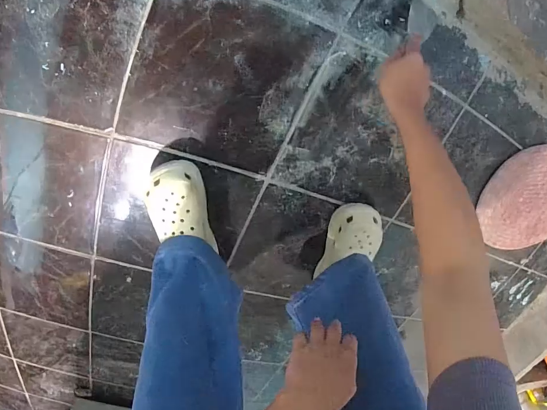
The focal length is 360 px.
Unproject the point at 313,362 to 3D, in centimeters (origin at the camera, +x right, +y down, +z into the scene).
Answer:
(4.5, 17.6, 37.6)

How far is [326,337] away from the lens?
418mm

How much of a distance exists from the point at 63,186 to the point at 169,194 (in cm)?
24.4

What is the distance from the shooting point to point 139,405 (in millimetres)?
388

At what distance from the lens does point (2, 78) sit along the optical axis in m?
0.48

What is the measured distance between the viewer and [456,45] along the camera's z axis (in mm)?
559

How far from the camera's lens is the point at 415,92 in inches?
16.51

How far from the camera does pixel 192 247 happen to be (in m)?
0.61

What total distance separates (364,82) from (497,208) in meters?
0.50

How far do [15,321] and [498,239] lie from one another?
140.5cm

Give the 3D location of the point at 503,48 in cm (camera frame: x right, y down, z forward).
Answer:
(45.3, -32.4, 56.2)

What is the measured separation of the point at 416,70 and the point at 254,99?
0.911ft

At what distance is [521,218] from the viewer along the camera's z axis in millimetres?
824

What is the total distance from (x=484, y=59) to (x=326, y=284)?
0.56 metres

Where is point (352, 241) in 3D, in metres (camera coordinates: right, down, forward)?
(0.160, 0.073, 0.712)

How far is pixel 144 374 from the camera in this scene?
43.2 centimetres

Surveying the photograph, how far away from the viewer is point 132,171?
2.116 feet
